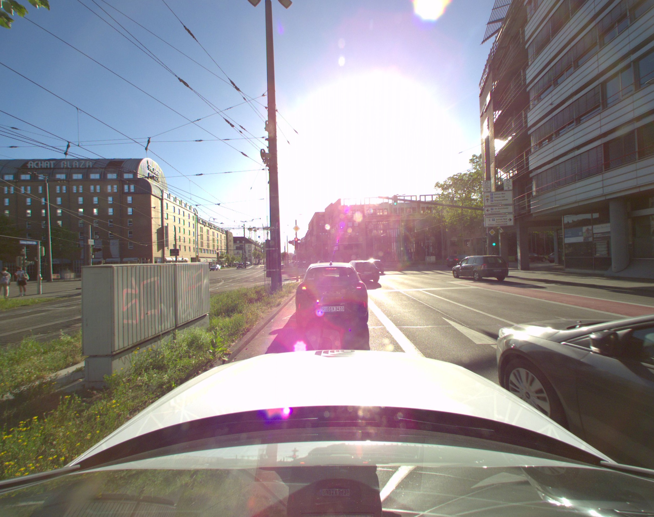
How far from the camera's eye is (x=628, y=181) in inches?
475

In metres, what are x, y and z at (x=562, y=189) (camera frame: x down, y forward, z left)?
(-4.27, 15.82, -14.91)

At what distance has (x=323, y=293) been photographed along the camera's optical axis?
5330 mm

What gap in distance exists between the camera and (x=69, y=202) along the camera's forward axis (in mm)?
58626

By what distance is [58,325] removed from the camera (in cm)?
734

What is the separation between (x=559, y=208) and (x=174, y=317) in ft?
71.7

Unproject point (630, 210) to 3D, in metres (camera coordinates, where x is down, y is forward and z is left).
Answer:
(-2.41, 13.00, -15.88)

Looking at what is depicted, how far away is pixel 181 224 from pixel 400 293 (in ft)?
276

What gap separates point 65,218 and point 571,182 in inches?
3535

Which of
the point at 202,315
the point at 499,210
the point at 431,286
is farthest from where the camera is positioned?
the point at 499,210

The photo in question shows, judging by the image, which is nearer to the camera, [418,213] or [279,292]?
[279,292]

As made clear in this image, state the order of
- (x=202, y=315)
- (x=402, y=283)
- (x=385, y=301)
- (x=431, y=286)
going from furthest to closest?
1. (x=402, y=283)
2. (x=431, y=286)
3. (x=385, y=301)
4. (x=202, y=315)

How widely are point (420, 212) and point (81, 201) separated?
8861cm

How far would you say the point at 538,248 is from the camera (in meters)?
79.9

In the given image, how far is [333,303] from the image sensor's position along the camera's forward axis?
17.3ft

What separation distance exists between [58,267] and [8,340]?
78.0m

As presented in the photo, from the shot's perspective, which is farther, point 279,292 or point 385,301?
point 279,292

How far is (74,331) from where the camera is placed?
21.3 feet

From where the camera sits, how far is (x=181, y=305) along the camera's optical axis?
428cm

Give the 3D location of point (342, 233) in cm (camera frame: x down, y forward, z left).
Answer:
(-707, 7495, -321)

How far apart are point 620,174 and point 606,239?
4.91 metres

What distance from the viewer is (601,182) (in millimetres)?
13333

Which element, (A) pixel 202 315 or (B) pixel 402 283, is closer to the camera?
(A) pixel 202 315
